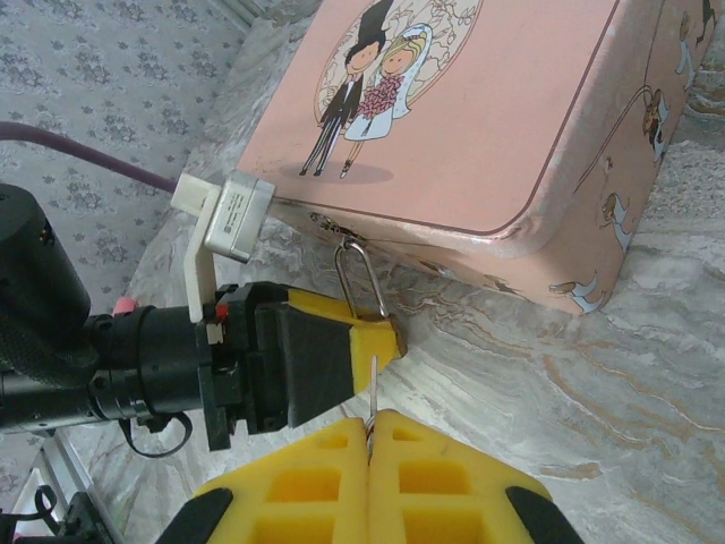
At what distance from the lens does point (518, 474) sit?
0.219 ft

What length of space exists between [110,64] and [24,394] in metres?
0.630

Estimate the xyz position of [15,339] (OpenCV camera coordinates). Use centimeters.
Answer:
(-12.9, 2.5, 16.2)

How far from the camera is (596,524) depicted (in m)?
0.170

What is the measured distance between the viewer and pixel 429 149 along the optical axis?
178 mm

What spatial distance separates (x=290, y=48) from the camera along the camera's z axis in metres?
0.580

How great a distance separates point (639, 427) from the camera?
17.2 centimetres

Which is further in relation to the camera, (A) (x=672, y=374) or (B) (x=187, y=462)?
(B) (x=187, y=462)

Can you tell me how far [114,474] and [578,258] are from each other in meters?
0.489

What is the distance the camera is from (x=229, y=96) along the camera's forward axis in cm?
67.4

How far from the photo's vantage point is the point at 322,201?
0.718 ft

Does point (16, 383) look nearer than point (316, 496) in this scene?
No

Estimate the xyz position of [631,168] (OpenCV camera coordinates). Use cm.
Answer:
(10.7, -4.1, 17.6)

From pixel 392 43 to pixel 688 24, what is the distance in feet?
0.422

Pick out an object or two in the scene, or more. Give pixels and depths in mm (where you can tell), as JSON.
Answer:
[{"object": "key", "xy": [374, 388]}, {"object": "marble table", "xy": [634, 374], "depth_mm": 181}]

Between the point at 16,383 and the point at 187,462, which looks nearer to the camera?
the point at 16,383

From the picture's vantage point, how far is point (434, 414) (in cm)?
23.6

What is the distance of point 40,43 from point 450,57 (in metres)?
0.657
